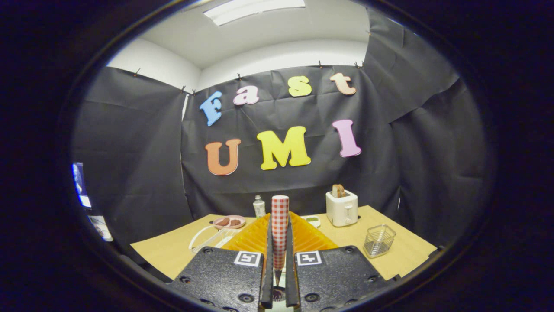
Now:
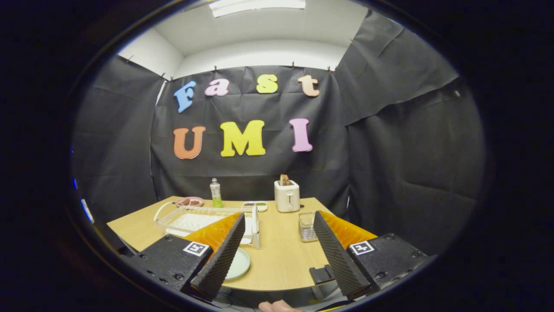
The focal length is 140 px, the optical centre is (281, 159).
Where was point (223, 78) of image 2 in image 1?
[250, 85]
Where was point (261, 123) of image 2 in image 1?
[302, 129]
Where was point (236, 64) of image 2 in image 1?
[260, 69]
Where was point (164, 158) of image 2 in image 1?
[198, 176]
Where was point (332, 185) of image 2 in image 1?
[384, 189]
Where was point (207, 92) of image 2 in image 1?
[235, 101]
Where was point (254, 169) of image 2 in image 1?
[300, 181]
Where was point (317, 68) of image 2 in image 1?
[344, 65]
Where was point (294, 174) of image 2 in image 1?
[344, 182]
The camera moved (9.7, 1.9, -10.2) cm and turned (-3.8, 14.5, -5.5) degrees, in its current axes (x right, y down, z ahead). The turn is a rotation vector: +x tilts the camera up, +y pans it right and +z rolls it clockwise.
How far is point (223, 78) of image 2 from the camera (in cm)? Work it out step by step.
Match in image 1: (250, 85)
Lens distortion: too large to triangulate
Depth by eye ~ 105.6 cm
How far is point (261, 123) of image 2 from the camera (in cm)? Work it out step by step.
Match in image 1: (302, 129)
Lens distortion: too large to triangulate
Depth by eye ~ 110.2 cm
